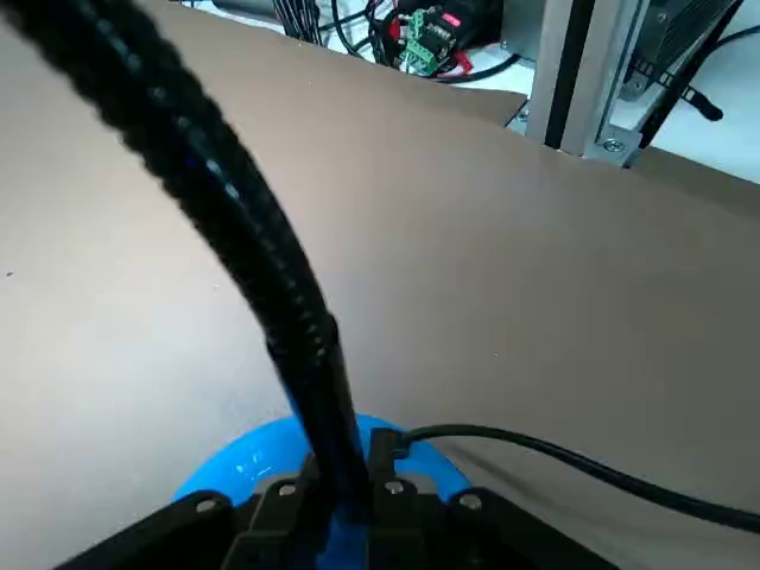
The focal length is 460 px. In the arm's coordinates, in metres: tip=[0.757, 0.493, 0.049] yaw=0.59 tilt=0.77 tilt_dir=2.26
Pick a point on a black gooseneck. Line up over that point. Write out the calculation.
Black gooseneck: at (238, 225)
Spot straight below the gripper: (356, 448)
Gap right in the picture ≈ 0.005 m (measured parallel to the ground, though from here the point appears left of the landing spot)
Gap up in the picture ≈ -0.013 m (measured parallel to the ground, though from here the point appears above the landing spot)
Picture right, in the arm's axes = (cos(yaw), sin(yaw)) = (cos(0.59), sin(0.59)) = (0.831, 0.556)
Picture up, in the arm's axes = (-sin(yaw), cos(yaw)) = (-0.556, 0.831)
Move = gap right · picture right + gap up · picture up = 0.005 · (0.831, 0.556) + (-0.013) · (-0.556, 0.831) = (0.011, -0.008) m
Target = tip + move = (0.757, 0.493) + (0.011, -0.008) = (0.768, 0.485) m
Distance to move = √(0.011² + (-0.008)²) = 0.014 m
Lined up before the move (within 0.02 m)? 0.014 < 0.02, so yes
